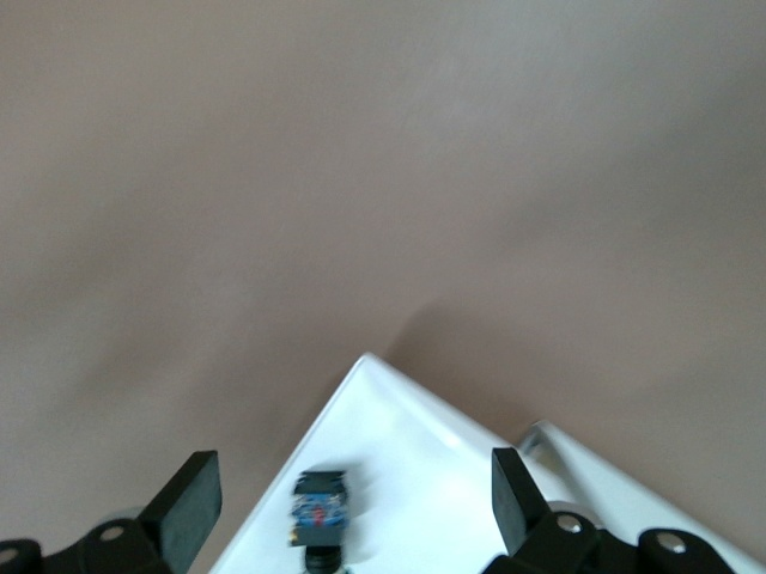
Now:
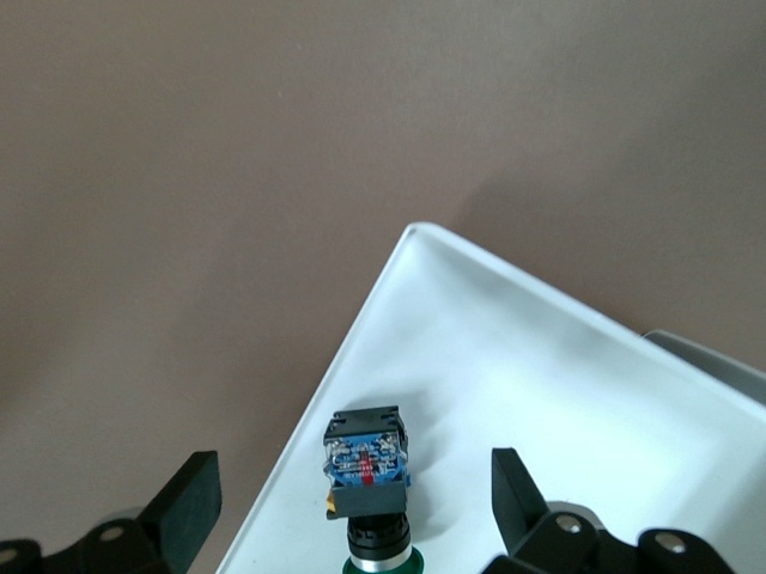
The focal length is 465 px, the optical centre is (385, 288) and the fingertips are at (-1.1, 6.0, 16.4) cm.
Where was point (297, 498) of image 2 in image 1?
[271, 527]
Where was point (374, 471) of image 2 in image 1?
[323, 518]
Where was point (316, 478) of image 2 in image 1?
[285, 516]
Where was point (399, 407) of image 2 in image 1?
[344, 472]
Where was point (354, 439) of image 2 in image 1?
[312, 496]
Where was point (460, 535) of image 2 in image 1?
[380, 562]
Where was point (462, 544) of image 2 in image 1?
[381, 568]
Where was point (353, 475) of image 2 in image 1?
[310, 519]
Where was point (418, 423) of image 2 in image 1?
[357, 484]
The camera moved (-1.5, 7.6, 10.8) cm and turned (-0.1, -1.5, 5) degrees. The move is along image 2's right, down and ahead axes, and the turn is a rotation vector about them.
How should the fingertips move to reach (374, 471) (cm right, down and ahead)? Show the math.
Match in image 1: (323, 518)
Lens distortion: small
With the camera's turn undone = (323, 518) rotated by (0.1, 1.5, -5) degrees = (356, 520)
Disparity in y = 520 − 471 = 49 px
Pixels from centre = 520 − 288 = 232 px
Depth = (focal length × move down − pixels from centre × move ahead) ÷ disparity = (465 × 7.6 − 232 × 10.8) ÷ 49 = (3534 − 2505.6) ÷ 49 = 1028.4 ÷ 49 = 21.0 cm
Right of the camera = (x − centre x) × depth ÷ focal length = (374 − 385) × 21.0 ÷ 465 = -0.5 cm
Down from the camera = (y − centre y) × depth ÷ focal length = (471 − 288) × 21.0 ÷ 465 = 8.3 cm
From the fingertips = (right, down, depth) − fingertips = (-0.5, 8.3, 21.0) − (-1.1, 6.0, 16.4) = (0.6, 2.3, 4.6) cm
If I closed now, would that point be between the fingertips? no
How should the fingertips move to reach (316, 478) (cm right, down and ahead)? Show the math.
Match in image 1: (285, 516)
Lens distortion: small
With the camera's turn undone = (285, 516) rotated by (0.1, 1.5, -5) degrees = (318, 521)
Disparity in y = 521 − 478 = 43 px
Pixels from centre = 521 − 288 = 233 px
Depth = (focal length × move down − pixels from centre × move ahead) ÷ disparity = (465 × 7.6 − 233 × 10.8) ÷ 43 = (3534 − 2516.4) ÷ 43 = 1017.6 ÷ 43 = 23.7 cm
Right of the camera = (x − centre x) × depth ÷ focal length = (316 − 385) × 23.7 ÷ 465 = -3.5 cm
Down from the camera = (y − centre y) × depth ÷ focal length = (478 − 288) × 23.7 ÷ 465 = 9.7 cm
From the fingertips = (right, down, depth) − fingertips = (-3.5, 9.7, 23.7) − (-1.1, 6.0, 16.4) = (-2.4, 3.7, 7.3) cm
If I closed now, would that point be between the fingertips? no
